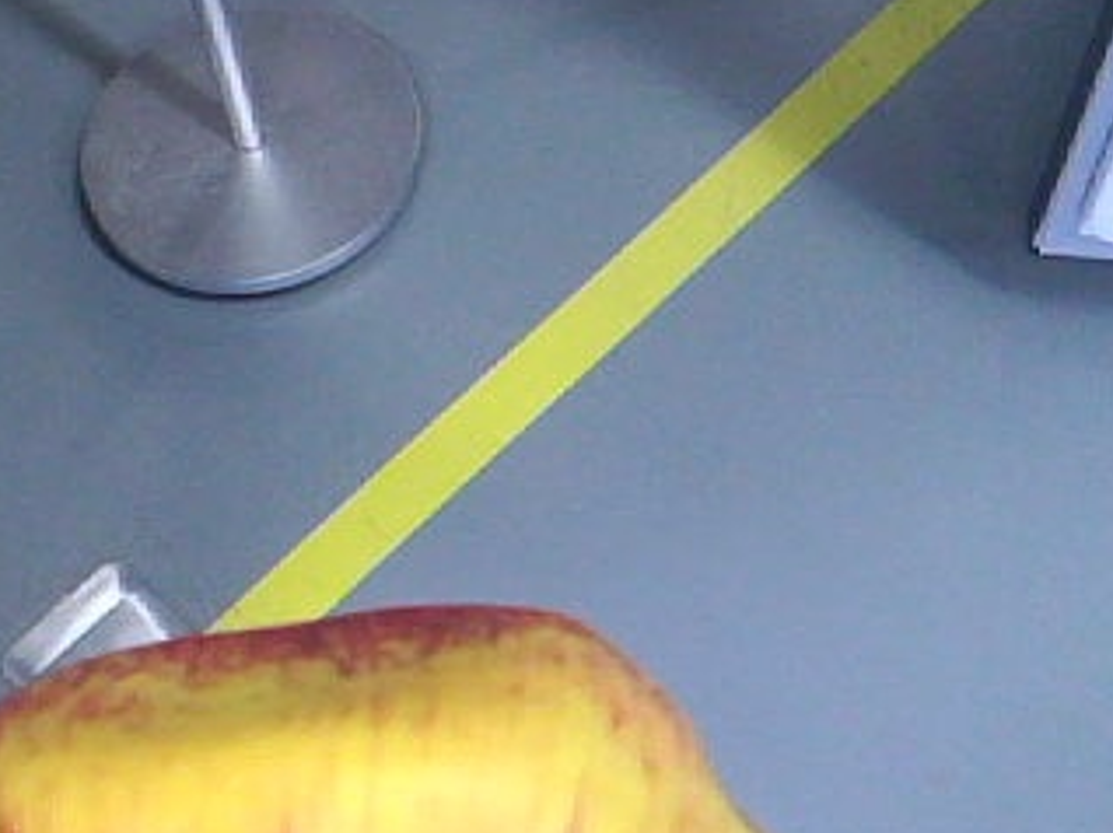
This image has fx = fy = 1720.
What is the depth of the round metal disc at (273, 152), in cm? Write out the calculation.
Physical size ≈ 27.8 cm
Edge pixels: (82, 152), (418, 152)
Size in the image = 418 - 82 = 336 px
Depth = focal length * physical size / size in the image = 1720 * 27.8 / 336 = 142.3 cm
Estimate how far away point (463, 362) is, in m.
1.314
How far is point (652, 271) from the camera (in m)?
1.329
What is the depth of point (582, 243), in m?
1.349
